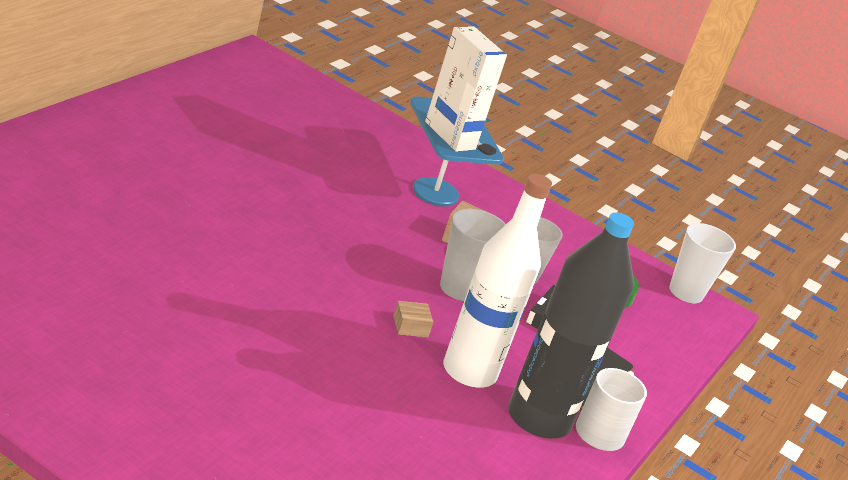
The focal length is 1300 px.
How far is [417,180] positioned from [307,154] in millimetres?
181

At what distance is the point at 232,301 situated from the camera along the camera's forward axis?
171.8 centimetres

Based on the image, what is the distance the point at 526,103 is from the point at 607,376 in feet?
7.769

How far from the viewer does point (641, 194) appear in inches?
144.96

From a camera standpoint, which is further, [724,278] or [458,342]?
[724,278]

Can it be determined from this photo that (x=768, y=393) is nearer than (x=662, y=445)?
No

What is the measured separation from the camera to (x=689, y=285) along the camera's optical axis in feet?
6.562

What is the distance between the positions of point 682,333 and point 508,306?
0.420m

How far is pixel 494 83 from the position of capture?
1913mm

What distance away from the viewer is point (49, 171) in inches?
72.95

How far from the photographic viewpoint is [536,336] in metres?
1.624

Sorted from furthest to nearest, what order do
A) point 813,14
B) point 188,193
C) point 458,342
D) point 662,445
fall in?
point 813,14 > point 662,445 > point 188,193 > point 458,342

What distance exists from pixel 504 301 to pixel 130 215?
0.555 m

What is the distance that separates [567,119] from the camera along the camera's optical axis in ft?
12.980

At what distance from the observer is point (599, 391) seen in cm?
163.8

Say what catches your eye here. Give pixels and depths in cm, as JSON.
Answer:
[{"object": "block", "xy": [413, 319], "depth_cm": 174.7}, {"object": "mug", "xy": [611, 409], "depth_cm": 163.3}]

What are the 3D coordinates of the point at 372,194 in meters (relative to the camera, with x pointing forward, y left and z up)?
(2.035, 0.080, 0.071)

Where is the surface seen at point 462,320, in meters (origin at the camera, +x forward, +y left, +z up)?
(1.676, -0.050, -0.104)
